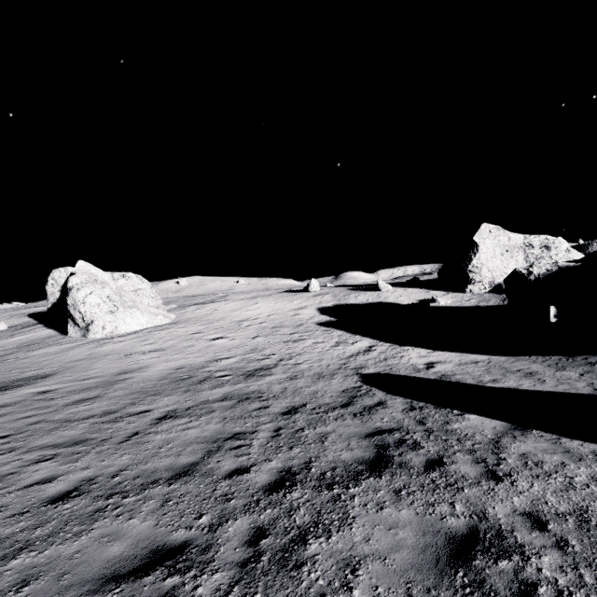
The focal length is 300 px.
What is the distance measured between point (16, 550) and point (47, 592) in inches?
51.9

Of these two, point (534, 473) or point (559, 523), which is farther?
point (534, 473)

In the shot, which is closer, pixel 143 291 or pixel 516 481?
pixel 516 481

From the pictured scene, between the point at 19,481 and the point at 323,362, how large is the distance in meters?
12.9

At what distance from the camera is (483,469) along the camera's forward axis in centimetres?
595

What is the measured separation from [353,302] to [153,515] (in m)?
30.6

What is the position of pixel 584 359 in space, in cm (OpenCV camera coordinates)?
(1342, 287, 1401)

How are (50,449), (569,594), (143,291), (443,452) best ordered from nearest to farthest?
1. (569,594)
2. (443,452)
3. (50,449)
4. (143,291)

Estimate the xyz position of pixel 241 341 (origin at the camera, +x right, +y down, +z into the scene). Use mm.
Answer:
(-4276, 3233, 22250)

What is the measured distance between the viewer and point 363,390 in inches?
475

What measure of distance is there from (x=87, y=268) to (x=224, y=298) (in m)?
16.1

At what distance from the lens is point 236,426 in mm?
8797

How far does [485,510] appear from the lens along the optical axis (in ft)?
15.5

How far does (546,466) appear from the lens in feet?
19.5

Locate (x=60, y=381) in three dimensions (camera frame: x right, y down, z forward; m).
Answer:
(-11.88, 4.12, 14.88)

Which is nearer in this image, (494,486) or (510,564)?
(510,564)

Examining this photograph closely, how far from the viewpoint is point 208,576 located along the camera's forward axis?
12.2 feet

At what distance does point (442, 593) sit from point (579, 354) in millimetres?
16813

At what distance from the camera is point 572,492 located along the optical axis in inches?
199

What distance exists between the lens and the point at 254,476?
609 centimetres

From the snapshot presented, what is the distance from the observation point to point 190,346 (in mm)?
21422

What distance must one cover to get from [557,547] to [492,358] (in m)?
14.2

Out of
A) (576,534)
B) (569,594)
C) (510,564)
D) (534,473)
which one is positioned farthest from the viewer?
(534,473)
